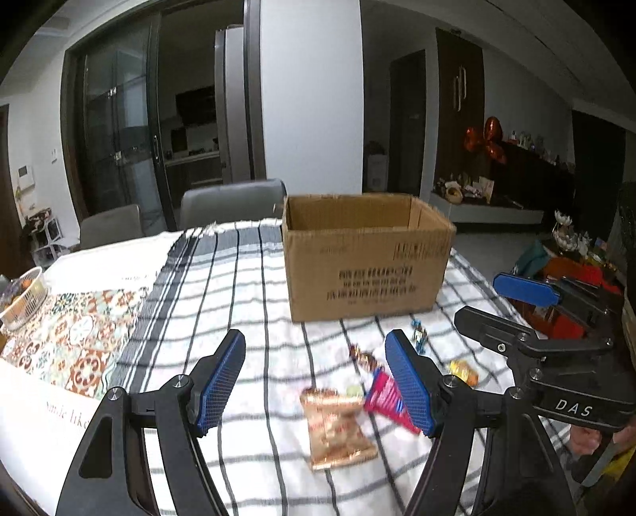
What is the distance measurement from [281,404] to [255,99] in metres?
1.42

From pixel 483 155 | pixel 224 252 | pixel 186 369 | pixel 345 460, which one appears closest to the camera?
pixel 345 460

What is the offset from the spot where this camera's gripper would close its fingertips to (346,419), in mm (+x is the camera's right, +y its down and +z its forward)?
(31, 108, 70)

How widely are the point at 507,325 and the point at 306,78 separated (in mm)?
1463

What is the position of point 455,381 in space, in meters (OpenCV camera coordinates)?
(0.052, 0.041, 0.072)

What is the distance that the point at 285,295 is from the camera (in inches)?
16.50

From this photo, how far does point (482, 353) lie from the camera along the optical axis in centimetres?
28.3

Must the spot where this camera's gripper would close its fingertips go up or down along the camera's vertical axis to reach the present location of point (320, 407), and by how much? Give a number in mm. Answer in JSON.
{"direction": "down", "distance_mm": 101}

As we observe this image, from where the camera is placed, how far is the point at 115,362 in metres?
0.27

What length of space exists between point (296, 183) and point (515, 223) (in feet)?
8.89

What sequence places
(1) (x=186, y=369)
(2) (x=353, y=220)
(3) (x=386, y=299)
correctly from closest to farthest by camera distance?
(1) (x=186, y=369) → (3) (x=386, y=299) → (2) (x=353, y=220)

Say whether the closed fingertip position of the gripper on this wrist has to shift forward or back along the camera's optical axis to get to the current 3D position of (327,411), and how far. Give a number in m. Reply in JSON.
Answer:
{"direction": "forward", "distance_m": 0.078}

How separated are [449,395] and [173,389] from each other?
9.7 centimetres

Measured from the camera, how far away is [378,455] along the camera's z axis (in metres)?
0.19

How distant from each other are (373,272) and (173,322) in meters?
0.33

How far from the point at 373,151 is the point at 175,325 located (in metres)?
3.67

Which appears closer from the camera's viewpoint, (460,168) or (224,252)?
(224,252)

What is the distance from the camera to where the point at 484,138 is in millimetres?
1892

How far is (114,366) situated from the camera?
0.873 ft

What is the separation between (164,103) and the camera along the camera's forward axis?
2405mm

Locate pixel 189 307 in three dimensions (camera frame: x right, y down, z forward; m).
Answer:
(-0.224, 0.066, 0.393)

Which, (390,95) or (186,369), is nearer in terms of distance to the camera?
(186,369)

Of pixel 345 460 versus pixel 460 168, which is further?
pixel 460 168

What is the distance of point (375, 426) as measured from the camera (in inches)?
8.71

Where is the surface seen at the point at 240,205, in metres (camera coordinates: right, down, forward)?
(-0.236, -0.205, 0.737)

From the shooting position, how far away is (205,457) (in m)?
0.18

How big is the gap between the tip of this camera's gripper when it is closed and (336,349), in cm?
20.3
